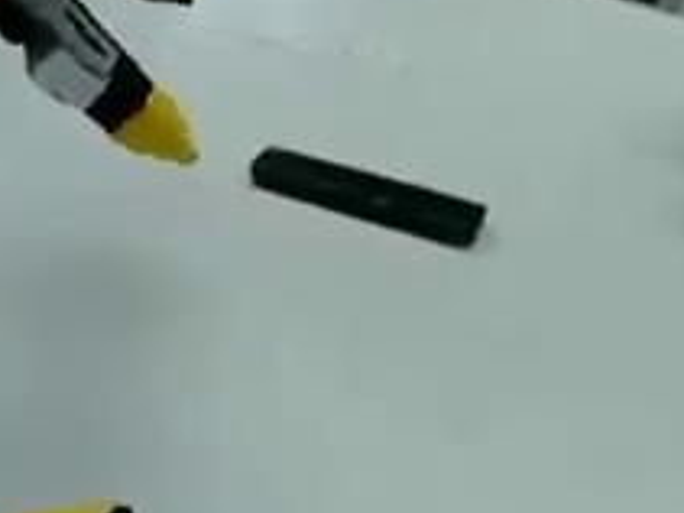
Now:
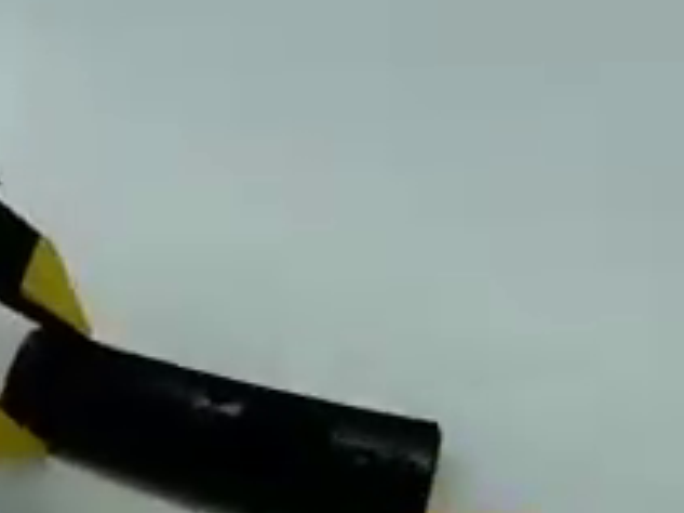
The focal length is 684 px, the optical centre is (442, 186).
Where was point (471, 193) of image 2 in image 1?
[331, 438]
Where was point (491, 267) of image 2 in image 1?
[344, 504]
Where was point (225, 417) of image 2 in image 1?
moved
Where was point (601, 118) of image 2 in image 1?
[451, 383]
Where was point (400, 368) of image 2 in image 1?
out of view
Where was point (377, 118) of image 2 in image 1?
[252, 362]
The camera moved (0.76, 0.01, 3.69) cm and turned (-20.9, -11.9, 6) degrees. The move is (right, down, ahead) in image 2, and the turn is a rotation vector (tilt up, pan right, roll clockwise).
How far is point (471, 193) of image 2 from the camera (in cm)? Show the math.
Match in image 1: (331, 438)
Lens distortion: too large to triangulate
Depth by eye ≈ 25.2 cm
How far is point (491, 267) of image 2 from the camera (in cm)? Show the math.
Match in image 1: (344, 504)
Lens distortion: too large to triangulate
Depth by eye ≈ 23.1 cm
